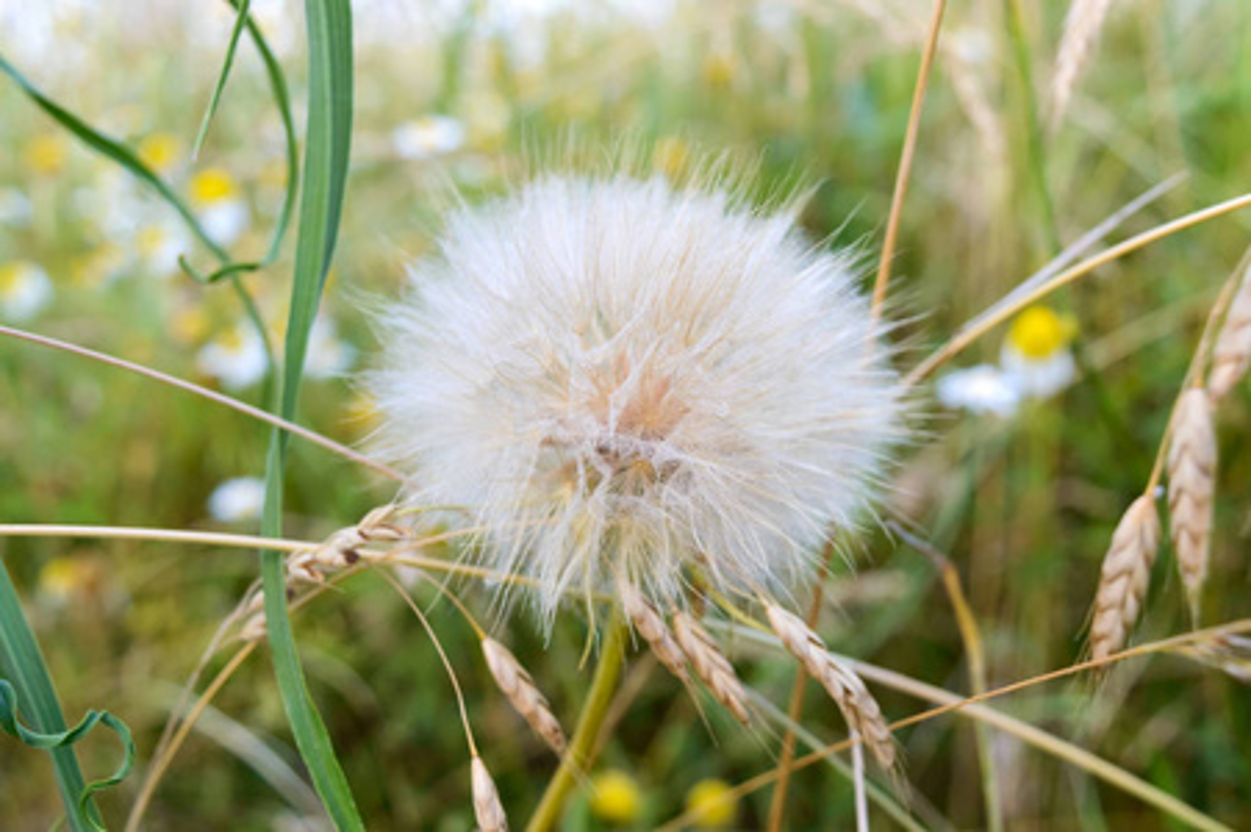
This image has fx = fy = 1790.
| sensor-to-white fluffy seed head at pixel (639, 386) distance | 18.1cm |
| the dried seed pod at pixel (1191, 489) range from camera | 16.6cm |
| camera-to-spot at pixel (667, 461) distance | 18.0cm |
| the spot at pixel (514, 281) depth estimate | 18.9cm |
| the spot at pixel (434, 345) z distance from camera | 19.3cm |
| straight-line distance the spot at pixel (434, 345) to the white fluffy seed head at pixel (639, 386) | 2.6cm |
